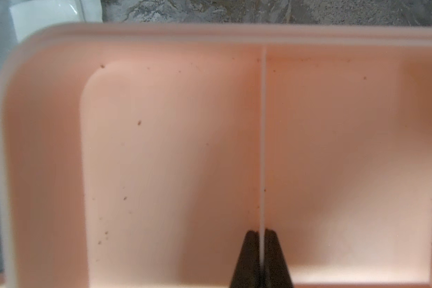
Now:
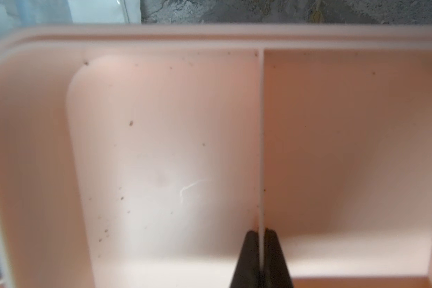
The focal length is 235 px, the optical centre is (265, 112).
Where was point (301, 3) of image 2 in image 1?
[272, 17]
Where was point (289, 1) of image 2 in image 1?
[261, 15]
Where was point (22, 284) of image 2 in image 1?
moved
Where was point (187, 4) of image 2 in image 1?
[156, 16]
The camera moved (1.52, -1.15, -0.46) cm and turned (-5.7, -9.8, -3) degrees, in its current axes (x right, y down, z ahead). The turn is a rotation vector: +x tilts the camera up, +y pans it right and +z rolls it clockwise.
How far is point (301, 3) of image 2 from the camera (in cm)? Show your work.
Match in image 1: (272, 17)
Lens distortion: small, but non-square pixels can throw off triangulation
Estimated depth ≈ 20.9 cm
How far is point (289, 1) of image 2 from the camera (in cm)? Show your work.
Match in image 1: (261, 15)
Lens distortion: small, but non-square pixels can throw off triangulation
Estimated depth ≈ 20.9 cm
